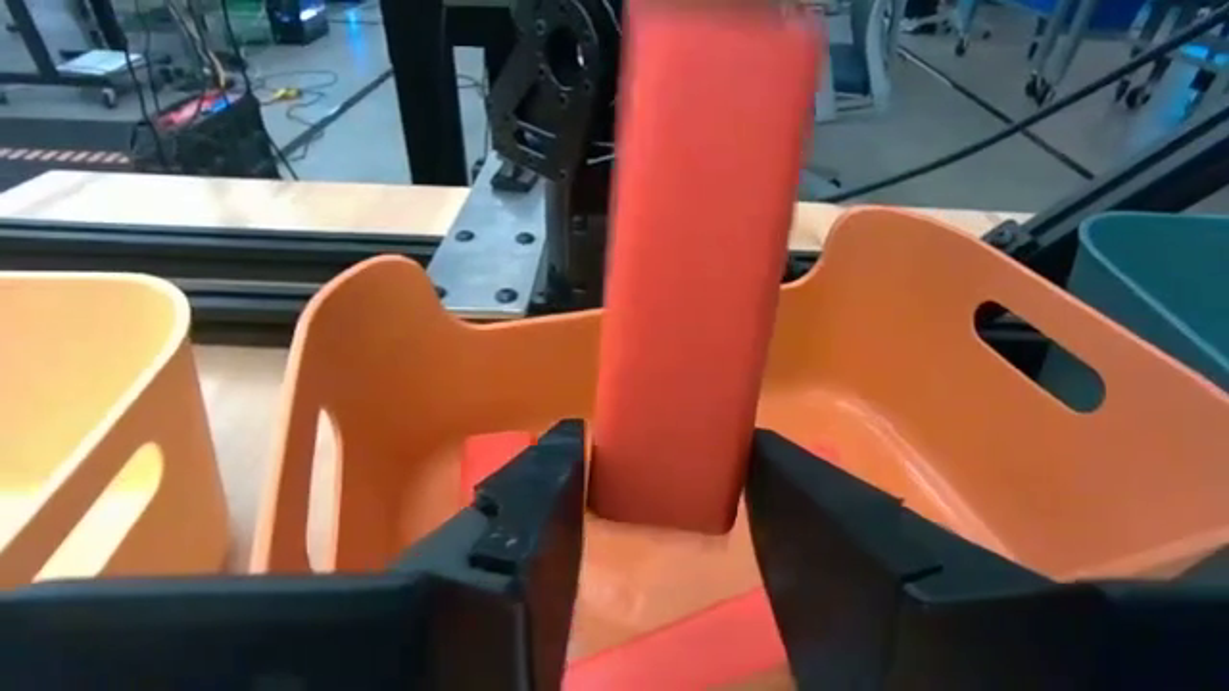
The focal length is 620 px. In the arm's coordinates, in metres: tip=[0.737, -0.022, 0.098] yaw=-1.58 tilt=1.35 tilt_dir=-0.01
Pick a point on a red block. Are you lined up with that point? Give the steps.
Red block: pixel (701, 252)
Where the gripper would land if lowered straight down: (677, 460)
Error right in the image: about 0.001 m
Error up in the image: about -0.001 m
Image right, in the arm's axes = (cos(yaw), sin(yaw)) = (cos(-1.58), sin(-1.58)) = (-0.009, -1.000)
Image up, in the arm's axes = (-sin(yaw), cos(yaw)) = (1.000, -0.009)
Move = error right * image right + error up * image up = 0.001 * (-0.009, -1.000) + (-0.001) * (1.000, -0.009) = (-0.001, -0.001) m
Target = tip + move = (0.737, -0.022) + (-0.001, -0.001) = (0.736, -0.023) m
Distance to move = sqrt((-0.001)^2 + (-0.001)^2) = 0.001 m
Lined up (within 0.02 m)? 0.001 < 0.02, so yes
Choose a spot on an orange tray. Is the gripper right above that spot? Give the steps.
Orange tray: pixel (922, 288)
Where the gripper would land if lowered straight down: (677, 460)
Error right in the image: about 0.093 m
Error up in the image: about 0.108 m
Image right, in the arm's axes = (cos(yaw), sin(yaw)) = (cos(-1.58), sin(-1.58)) = (-0.009, -1.000)
Image up, in the arm's axes = (-sin(yaw), cos(yaw)) = (1.000, -0.009)
Move = error right * image right + error up * image up = 0.093 * (-0.009, -1.000) + 0.108 * (1.000, -0.009) = (0.107, -0.094) m
Target = tip + move = (0.737, -0.022) + (0.107, -0.094) = (0.844, -0.116) m
Distance to move = sqrt(0.107^2 + (-0.094)^2) = 0.142 m
Lined up (within 0.02 m)? 0.142 >= 0.02, so no
